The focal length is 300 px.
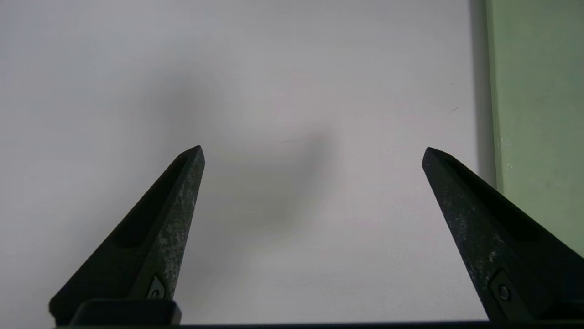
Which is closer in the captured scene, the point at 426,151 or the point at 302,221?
the point at 426,151

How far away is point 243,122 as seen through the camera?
23.7 cm

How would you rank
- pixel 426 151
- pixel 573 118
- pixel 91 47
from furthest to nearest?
1. pixel 91 47
2. pixel 573 118
3. pixel 426 151

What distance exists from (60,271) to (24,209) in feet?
0.212

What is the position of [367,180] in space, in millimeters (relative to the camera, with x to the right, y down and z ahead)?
(57, 11, 219)

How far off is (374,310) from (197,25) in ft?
0.879

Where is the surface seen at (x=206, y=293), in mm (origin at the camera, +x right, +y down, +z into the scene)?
(-64, 96, 221)

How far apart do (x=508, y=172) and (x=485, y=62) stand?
3.29 inches

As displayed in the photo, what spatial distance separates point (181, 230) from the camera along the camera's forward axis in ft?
0.311

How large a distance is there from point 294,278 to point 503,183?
0.536 ft

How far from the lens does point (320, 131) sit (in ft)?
0.749

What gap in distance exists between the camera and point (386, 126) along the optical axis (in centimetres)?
22.2

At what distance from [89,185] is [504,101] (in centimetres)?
33.3

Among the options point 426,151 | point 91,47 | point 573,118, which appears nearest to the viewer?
point 426,151

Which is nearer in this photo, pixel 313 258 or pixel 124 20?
pixel 313 258

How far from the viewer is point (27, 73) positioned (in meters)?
0.268

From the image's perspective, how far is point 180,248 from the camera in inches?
3.68

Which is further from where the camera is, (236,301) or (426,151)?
(236,301)

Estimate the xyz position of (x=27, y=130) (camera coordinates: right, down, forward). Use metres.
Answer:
(-0.236, -0.032, 0.259)

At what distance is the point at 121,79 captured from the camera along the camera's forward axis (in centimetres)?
25.5

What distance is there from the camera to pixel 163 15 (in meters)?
0.260

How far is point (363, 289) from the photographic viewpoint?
20.9 centimetres

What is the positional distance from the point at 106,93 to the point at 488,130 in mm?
312
